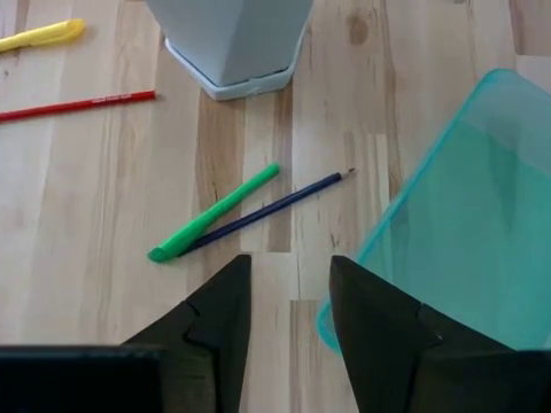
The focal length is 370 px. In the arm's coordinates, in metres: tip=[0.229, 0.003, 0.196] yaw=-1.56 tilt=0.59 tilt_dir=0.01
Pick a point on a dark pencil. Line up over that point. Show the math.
Dark pencil: at (223, 231)
Going straight down, the gripper lands at: (277, 291)
Offset right in the image ≈ -0.046 m
Offset up in the image ≈ 0.052 m
Image right, in the arm's axes = (cos(yaw), sin(yaw)) = (cos(-1.56), sin(-1.56)) = (0.011, -1.000)
Image up, in the arm's axes = (-sin(yaw), cos(yaw)) = (1.000, 0.011)
Move = offset right × image right + offset up × image up = -0.046 × (0.011, -1.000) + 0.052 × (1.000, 0.011) = (0.051, 0.047) m
New position = tip + move = (0.229, 0.003) + (0.051, 0.047) = (0.280, 0.050) m
Distance to move = √(0.051² + 0.047²) = 0.069 m
Lined up already (within 0.02 m)? 0.069 ≥ 0.02, so no
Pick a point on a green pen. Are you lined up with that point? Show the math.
Green pen: at (172, 247)
Going straight down, the gripper lands at: (277, 291)
Offset right in the image ≈ -0.089 m
Offset up in the image ≈ 0.036 m
Image right, in the arm's axes = (cos(yaw), sin(yaw)) = (cos(-1.56), sin(-1.56)) = (0.011, -1.000)
Image up, in the arm's axes = (-sin(yaw), cos(yaw)) = (1.000, 0.011)
Move = offset right × image right + offset up × image up = -0.089 × (0.011, -1.000) + 0.036 × (1.000, 0.011) = (0.035, 0.089) m
New position = tip + move = (0.229, 0.003) + (0.035, 0.089) = (0.264, 0.092) m
Distance to move = √(0.035² + 0.089²) = 0.096 m
Lined up (within 0.02 m)? 0.096 ≥ 0.02, so no
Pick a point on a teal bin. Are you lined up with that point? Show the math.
Teal bin: at (496, 241)
Going straight down, the gripper lands at: (277, 291)
Offset right in the image ≈ 0.193 m
Offset up in the image ≈ 0.043 m
Image right, in the arm's axes = (cos(yaw), sin(yaw)) = (cos(-1.56), sin(-1.56)) = (0.011, -1.000)
Image up, in the arm's axes = (-sin(yaw), cos(yaw)) = (1.000, 0.011)
Move = offset right × image right + offset up × image up = 0.193 × (0.011, -1.000) + 0.043 × (1.000, 0.011) = (0.045, -0.193) m
New position = tip + move = (0.229, 0.003) + (0.045, -0.193) = (0.274, -0.190) m
Distance to move = √(0.045² + (-0.193)²) = 0.198 m
Lined up (within 0.02 m)? 0.198 ≥ 0.02, so no
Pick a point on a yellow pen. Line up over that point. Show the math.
Yellow pen: at (62, 32)
Going straight down, the gripper lands at: (277, 291)
Offset right in the image ≈ -0.207 m
Offset up in the image ≈ 0.246 m
Image right, in the arm's axes = (cos(yaw), sin(yaw)) = (cos(-1.56), sin(-1.56)) = (0.011, -1.000)
Image up, in the arm's axes = (-sin(yaw), cos(yaw)) = (1.000, 0.011)
Move = offset right × image right + offset up × image up = -0.207 × (0.011, -1.000) + 0.246 × (1.000, 0.011) = (0.244, 0.210) m
New position = tip + move = (0.229, 0.003) + (0.244, 0.210) = (0.473, 0.213) m
Distance to move = √(0.244² + 0.210²) = 0.322 m
Lined up already (within 0.02 m)? 0.322 ≥ 0.02, so no
